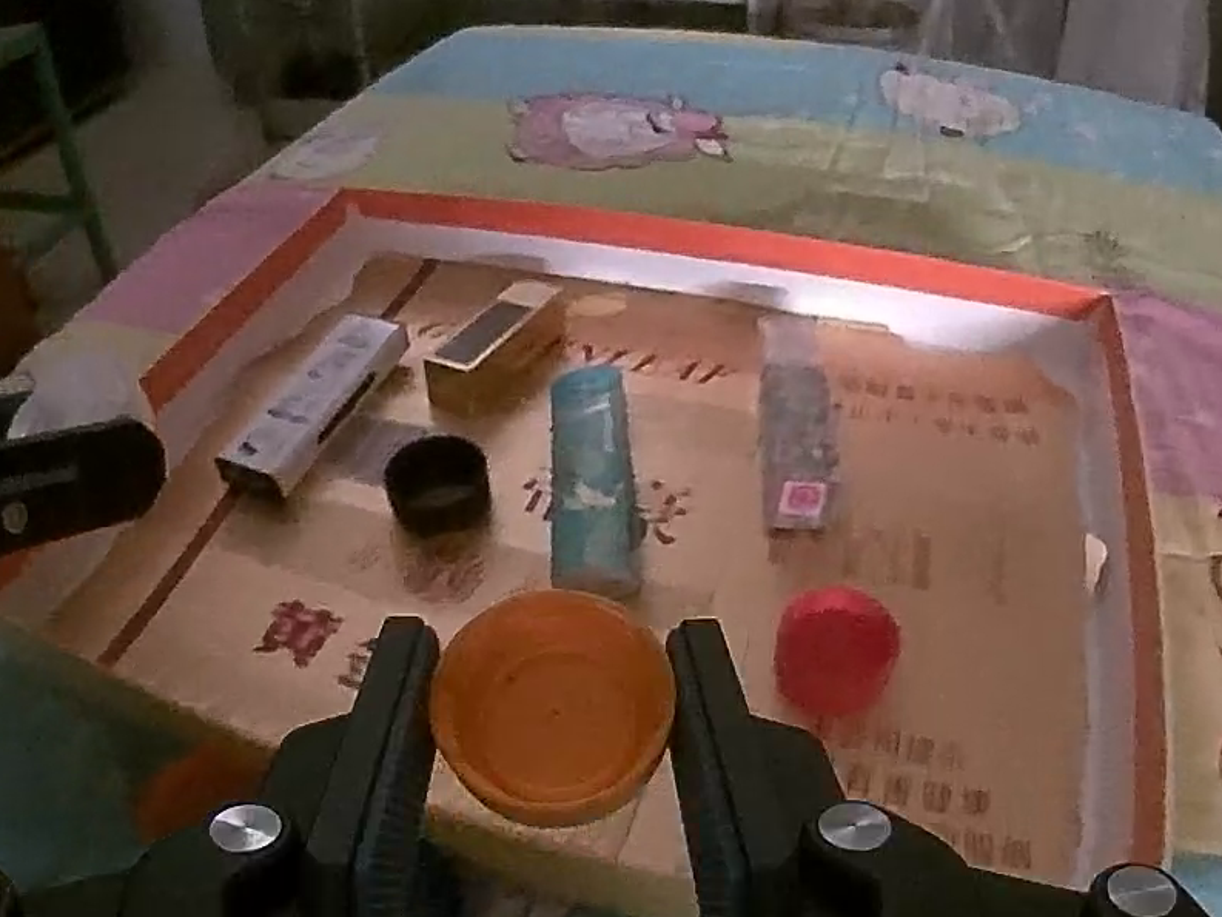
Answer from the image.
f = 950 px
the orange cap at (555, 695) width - 1 inch
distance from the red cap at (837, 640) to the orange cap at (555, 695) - 5 inches
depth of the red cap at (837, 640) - 8 inches
